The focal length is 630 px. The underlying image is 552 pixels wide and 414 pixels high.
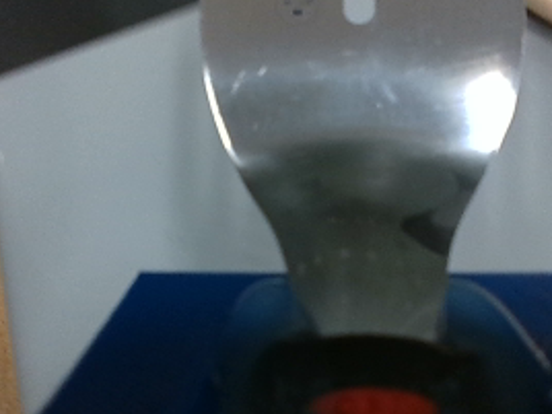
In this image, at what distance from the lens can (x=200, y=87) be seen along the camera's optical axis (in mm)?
220

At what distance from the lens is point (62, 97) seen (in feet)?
0.745

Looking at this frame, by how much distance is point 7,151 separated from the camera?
22.1 cm

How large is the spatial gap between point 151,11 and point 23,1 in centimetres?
9.0

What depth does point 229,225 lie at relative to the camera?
0.637 ft

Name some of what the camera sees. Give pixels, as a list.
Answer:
- metal spatula (361, 151)

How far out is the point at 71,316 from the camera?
19.0cm

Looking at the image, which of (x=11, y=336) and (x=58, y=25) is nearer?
(x=11, y=336)

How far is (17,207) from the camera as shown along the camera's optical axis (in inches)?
8.29

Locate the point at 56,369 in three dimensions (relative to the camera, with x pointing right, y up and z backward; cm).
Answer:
(-6.3, -4.7, -18.4)

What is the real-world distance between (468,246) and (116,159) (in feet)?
0.381

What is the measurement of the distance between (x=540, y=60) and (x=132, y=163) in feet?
0.452

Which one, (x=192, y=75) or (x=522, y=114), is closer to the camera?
(x=522, y=114)

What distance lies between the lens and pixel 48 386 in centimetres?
18.3

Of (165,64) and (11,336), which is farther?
(165,64)

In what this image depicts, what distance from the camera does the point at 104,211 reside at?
0.204 metres

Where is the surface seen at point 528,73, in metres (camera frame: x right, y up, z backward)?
(0.082, 0.043, -0.203)
